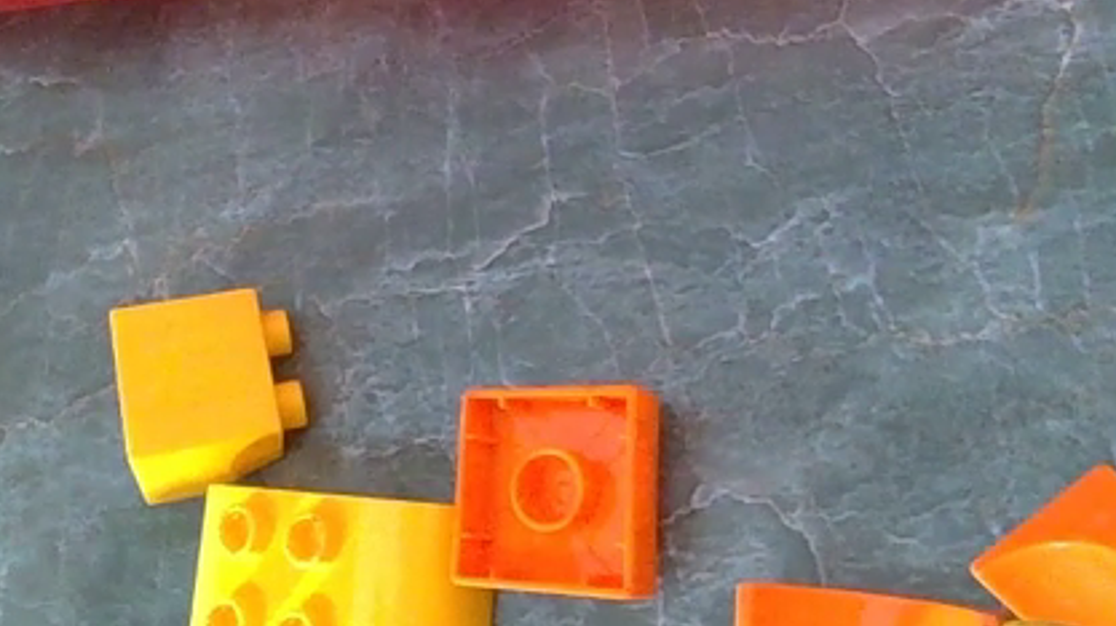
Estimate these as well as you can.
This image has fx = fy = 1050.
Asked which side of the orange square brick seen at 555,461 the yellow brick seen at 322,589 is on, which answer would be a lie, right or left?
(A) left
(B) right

B

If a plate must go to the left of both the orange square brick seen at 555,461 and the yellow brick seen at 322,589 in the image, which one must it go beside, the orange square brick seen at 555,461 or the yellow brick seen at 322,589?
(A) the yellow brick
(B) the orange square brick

A

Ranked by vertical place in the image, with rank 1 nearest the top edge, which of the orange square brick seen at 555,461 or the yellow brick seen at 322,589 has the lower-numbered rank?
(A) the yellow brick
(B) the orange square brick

B

